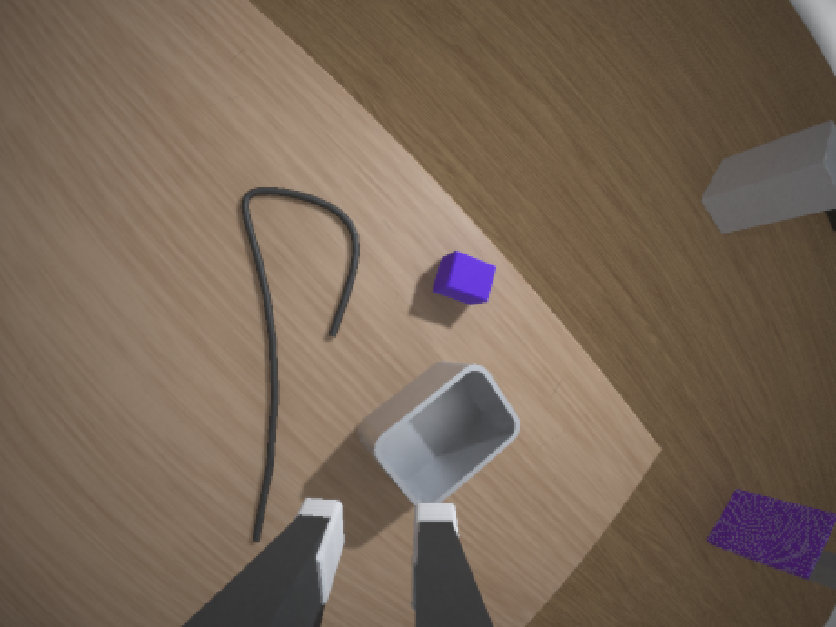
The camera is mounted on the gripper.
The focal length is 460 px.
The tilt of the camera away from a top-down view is 18°.
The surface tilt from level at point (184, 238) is 0°.
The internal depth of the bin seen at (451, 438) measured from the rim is 0.046 metres.
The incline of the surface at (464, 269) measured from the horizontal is 1°.
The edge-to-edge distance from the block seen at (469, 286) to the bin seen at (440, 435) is 0.039 metres.
